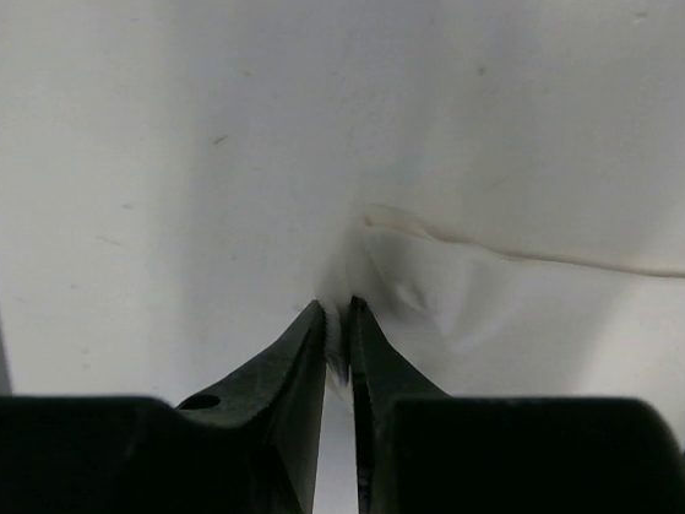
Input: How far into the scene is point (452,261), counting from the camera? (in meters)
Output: Approximately 0.137 meters.
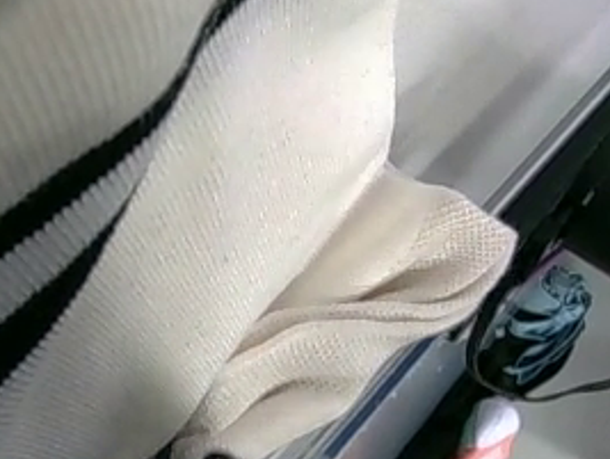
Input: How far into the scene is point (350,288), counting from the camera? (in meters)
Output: Approximately 0.147 meters.
